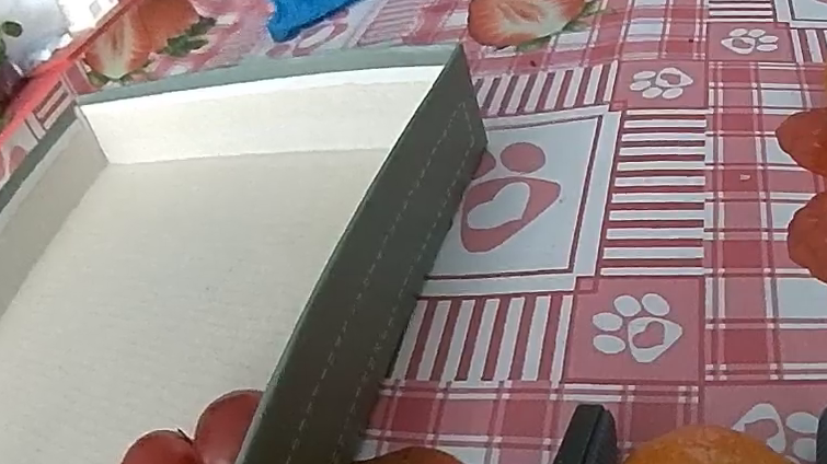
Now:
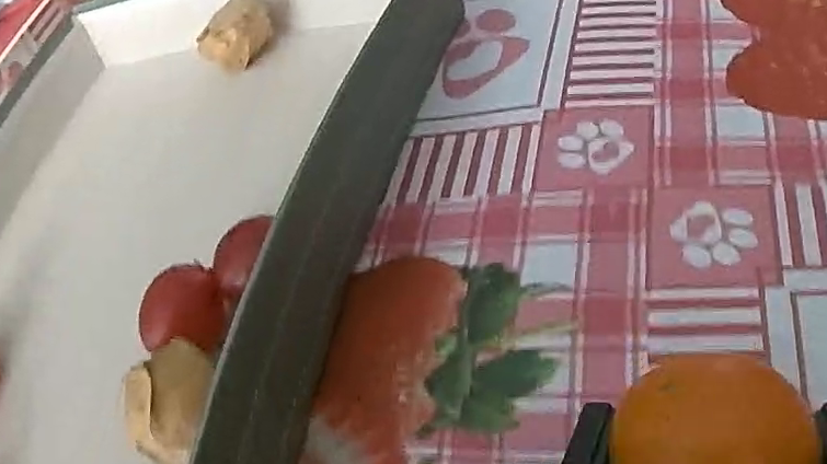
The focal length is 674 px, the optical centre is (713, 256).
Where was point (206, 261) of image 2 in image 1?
[189, 431]
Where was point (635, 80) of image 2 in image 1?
[682, 242]
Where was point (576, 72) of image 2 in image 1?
[614, 229]
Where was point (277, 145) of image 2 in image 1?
[276, 290]
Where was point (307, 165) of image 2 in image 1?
[293, 353]
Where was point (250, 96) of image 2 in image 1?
[251, 224]
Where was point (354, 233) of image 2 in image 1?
[355, 413]
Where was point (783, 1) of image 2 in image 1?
out of view
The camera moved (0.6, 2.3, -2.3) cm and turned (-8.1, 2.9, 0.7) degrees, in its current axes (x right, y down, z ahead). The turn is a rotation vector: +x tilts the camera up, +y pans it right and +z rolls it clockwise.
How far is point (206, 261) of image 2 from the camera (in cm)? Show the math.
Match in image 1: (189, 431)
Lens distortion: too large to triangulate
Estimated depth ≈ 14.8 cm
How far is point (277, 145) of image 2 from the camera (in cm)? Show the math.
Match in image 1: (276, 290)
Lens distortion: too large to triangulate
Estimated depth ≈ 17.2 cm
